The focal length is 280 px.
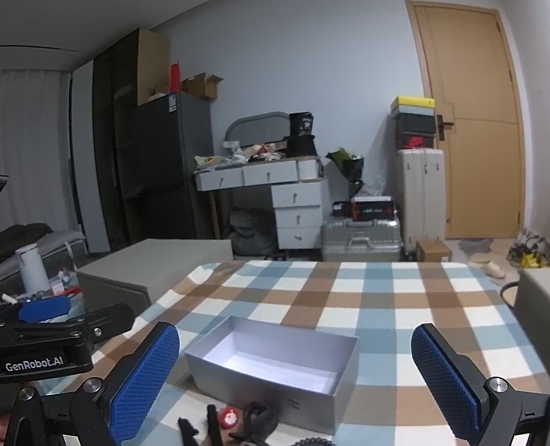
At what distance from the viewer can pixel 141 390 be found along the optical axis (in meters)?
0.074

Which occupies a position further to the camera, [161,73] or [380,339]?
[161,73]

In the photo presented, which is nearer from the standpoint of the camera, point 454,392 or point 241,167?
point 454,392

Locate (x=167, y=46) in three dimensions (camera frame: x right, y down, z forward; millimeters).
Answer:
(-1182, -1908, 2394)

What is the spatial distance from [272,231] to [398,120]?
125.8cm

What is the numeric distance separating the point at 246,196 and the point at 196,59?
4.995ft

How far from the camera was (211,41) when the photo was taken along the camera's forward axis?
2.262 m

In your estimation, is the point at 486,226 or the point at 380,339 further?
the point at 486,226

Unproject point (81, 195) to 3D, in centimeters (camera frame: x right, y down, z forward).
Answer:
(-227.9, -36.7, 267.6)

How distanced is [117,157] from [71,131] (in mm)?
987

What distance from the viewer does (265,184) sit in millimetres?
1942

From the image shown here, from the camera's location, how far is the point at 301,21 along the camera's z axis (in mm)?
1965

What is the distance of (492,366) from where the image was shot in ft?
0.775

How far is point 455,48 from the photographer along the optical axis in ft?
5.240

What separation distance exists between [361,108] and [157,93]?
181.0 centimetres

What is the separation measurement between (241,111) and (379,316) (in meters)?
2.285

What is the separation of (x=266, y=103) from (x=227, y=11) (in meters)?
1.157

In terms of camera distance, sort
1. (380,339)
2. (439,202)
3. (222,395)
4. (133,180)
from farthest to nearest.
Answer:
(133,180) > (439,202) > (380,339) > (222,395)

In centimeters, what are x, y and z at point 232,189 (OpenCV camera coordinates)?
(-38.1, -29.6, 244.7)

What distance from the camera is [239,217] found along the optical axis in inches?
88.10

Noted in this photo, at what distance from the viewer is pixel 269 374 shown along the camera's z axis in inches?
12.62

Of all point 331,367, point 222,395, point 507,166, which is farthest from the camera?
point 507,166

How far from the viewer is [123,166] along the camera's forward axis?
238.6 cm
